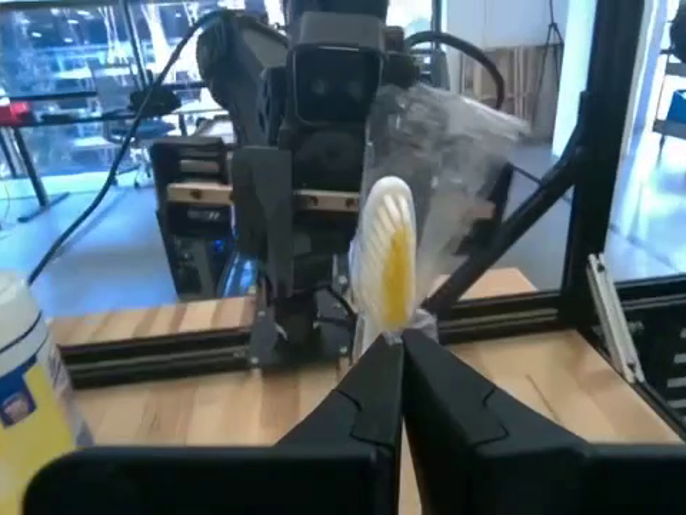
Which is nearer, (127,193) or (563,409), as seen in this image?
(563,409)

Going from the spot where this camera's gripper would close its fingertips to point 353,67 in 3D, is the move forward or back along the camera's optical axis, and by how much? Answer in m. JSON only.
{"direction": "forward", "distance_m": 0.115}

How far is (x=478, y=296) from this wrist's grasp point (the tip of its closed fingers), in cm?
58.7

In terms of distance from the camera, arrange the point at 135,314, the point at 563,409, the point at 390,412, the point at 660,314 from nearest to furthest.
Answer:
the point at 390,412
the point at 563,409
the point at 660,314
the point at 135,314

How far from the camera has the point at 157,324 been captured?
2.265 ft

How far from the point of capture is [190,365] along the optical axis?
57.5cm

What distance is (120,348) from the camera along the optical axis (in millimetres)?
613

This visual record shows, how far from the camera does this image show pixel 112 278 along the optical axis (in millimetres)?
2825

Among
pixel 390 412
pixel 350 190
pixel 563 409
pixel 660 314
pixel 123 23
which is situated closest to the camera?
pixel 390 412

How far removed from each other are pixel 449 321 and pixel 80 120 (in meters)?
4.190

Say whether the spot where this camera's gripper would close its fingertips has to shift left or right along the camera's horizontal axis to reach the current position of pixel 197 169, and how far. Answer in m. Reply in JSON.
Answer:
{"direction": "left", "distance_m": 0.090}

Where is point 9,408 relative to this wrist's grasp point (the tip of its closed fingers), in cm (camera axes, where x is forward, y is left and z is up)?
(23.5, 25.8, -9.0)

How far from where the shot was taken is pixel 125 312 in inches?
28.83

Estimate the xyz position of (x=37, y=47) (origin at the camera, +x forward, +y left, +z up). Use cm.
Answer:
(390.2, 251.7, 173.0)

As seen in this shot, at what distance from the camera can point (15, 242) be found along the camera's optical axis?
3.490 m

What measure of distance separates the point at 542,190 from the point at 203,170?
15.93 inches

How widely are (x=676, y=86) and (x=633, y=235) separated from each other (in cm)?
173.4

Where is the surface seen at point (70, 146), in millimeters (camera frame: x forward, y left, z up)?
(4030, 2324, 947)

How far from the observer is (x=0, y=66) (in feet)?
12.873

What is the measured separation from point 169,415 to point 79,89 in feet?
14.138

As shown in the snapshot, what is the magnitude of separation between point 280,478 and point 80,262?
348.2 cm

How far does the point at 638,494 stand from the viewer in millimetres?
35

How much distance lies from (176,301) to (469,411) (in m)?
2.579

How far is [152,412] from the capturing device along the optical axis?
20.61 inches

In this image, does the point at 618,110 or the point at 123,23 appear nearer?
the point at 618,110

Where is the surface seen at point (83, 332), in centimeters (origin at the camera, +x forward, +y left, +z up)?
(68.4, 37.7, -10.9)

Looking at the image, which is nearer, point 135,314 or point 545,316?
point 545,316
